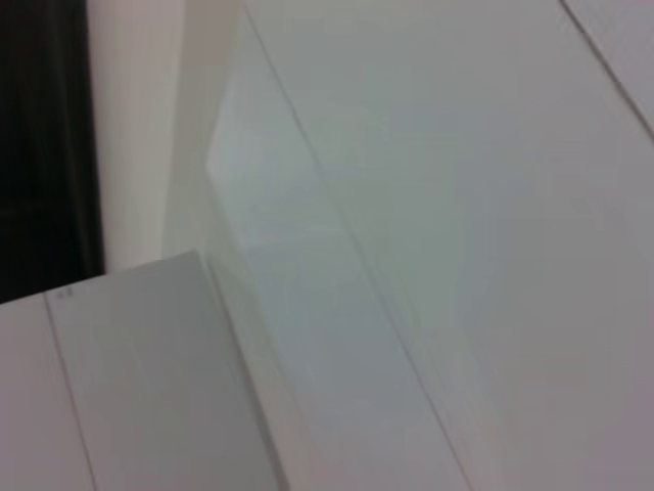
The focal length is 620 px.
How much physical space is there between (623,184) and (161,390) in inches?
42.92

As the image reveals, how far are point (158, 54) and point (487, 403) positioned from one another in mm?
979

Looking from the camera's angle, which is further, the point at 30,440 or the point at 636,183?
the point at 30,440

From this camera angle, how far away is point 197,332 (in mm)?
1326

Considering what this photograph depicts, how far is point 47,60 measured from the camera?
6.500 ft

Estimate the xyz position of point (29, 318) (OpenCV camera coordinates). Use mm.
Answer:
(-612, 143, 1255)

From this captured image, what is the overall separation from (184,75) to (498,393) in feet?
2.73

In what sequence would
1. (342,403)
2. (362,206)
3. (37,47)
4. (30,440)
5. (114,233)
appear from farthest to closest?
1. (114,233)
2. (37,47)
3. (30,440)
4. (342,403)
5. (362,206)

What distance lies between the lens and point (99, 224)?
8.824 ft

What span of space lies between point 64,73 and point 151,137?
0.77 m

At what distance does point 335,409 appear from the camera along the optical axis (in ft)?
2.95

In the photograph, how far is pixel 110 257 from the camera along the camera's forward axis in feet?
8.70

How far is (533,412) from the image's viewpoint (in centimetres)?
51.2

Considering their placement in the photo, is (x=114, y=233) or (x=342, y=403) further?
(x=114, y=233)

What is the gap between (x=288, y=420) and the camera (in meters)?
1.13

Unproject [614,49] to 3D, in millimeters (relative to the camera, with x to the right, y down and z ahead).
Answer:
(163, -115, 362)

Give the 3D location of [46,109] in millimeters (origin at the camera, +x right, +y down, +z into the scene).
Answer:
(-1010, -484, 2195)

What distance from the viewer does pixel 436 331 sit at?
60.4 centimetres

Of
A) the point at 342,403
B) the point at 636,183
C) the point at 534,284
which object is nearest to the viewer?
the point at 636,183

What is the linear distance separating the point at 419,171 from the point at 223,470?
0.92m

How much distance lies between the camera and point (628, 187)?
0.38 metres

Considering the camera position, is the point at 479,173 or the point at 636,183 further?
the point at 479,173

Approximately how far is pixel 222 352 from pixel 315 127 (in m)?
0.75
